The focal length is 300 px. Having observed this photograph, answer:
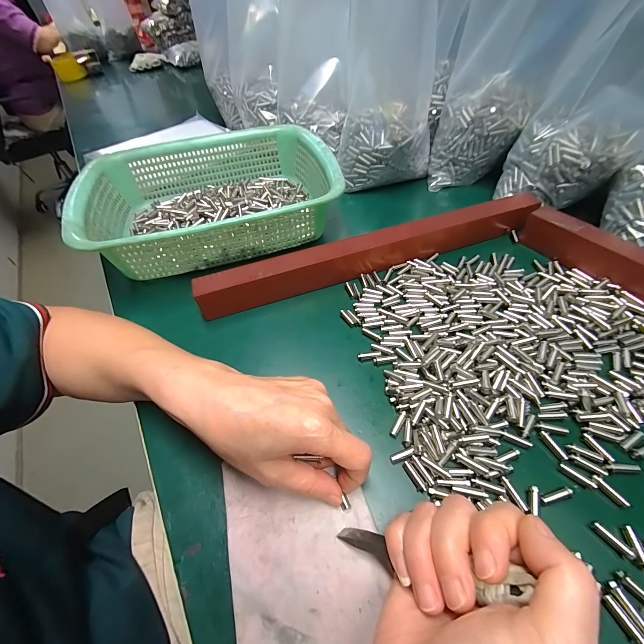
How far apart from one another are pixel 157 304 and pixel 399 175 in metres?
0.38

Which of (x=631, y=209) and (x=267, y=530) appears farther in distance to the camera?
(x=631, y=209)

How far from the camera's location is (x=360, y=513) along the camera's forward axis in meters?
0.20

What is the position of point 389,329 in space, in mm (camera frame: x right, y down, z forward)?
(65, 8, 289)

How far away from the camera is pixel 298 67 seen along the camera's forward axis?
0.45 meters

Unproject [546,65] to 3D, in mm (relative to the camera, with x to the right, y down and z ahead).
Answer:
(257, -292, 344)

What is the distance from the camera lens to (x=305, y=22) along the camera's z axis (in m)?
0.40

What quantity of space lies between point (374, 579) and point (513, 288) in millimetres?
278

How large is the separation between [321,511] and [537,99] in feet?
1.69

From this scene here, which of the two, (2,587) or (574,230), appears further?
(574,230)

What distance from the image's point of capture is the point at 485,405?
232mm

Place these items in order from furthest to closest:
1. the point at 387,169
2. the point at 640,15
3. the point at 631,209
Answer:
the point at 387,169 → the point at 631,209 → the point at 640,15

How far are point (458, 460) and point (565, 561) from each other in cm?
9.4

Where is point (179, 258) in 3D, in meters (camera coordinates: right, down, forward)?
(-0.154, -0.069, 0.326)

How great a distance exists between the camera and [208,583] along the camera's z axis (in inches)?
7.05

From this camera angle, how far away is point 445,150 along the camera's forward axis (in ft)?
1.42

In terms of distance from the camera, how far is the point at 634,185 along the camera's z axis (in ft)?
1.01

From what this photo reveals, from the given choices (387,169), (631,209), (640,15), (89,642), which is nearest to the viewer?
(89,642)

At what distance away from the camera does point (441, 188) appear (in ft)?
1.49

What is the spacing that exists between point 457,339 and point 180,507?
0.26 meters

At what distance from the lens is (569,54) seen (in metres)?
0.33

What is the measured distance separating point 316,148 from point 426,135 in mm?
158

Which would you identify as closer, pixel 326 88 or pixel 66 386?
pixel 66 386
